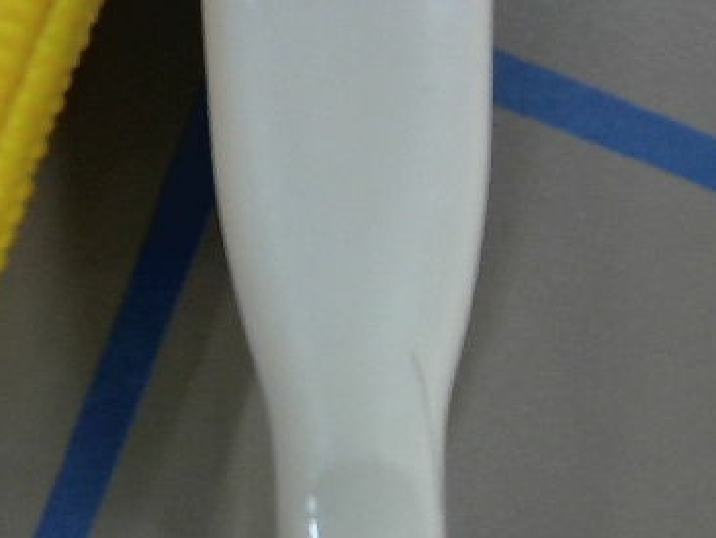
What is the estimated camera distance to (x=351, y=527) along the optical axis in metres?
0.111

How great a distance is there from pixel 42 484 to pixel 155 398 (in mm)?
28

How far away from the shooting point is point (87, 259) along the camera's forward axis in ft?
0.549

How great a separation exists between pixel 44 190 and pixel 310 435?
8.4cm

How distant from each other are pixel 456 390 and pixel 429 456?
6.8cm

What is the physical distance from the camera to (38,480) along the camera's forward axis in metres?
0.171

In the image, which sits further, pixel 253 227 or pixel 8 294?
pixel 8 294

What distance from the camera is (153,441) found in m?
0.173

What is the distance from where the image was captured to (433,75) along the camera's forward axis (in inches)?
4.27

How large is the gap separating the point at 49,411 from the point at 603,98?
12.2 centimetres

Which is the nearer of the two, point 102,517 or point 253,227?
point 253,227

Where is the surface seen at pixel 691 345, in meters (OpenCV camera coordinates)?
(0.066, 0.015, 0.187)

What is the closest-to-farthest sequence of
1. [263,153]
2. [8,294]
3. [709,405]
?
1. [263,153]
2. [8,294]
3. [709,405]

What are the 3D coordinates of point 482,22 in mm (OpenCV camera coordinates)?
(15, -30, 113)

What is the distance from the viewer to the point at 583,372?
0.604 feet

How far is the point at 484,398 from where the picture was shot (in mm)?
182

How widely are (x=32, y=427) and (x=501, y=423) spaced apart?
3.61 inches

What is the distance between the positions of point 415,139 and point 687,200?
94mm

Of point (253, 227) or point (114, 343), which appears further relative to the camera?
point (114, 343)

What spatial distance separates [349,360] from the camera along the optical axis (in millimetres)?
109

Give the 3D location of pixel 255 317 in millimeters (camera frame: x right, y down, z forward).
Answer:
(-13, 6, 112)

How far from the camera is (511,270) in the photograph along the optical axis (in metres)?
0.179

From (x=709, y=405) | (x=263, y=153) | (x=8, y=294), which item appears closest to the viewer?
(x=263, y=153)
